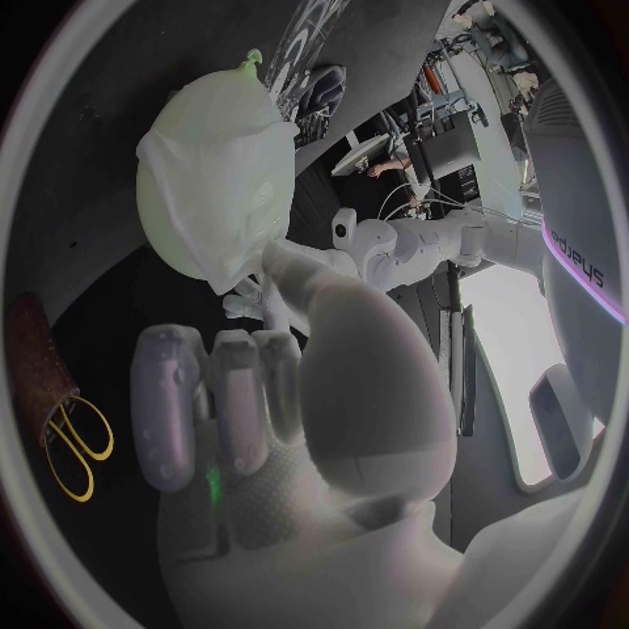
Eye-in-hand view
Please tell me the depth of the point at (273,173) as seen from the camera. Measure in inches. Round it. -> Roughly 5 in.
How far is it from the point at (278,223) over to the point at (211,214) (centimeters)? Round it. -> The distance is about 7 cm.
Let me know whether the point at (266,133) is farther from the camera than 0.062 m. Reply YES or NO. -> YES
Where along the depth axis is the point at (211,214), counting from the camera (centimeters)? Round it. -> I'd estimate 11 cm.
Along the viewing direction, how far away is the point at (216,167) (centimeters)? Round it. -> The camera is 9 cm from the point at (216,167).
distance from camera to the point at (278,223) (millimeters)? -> Around 165 mm.
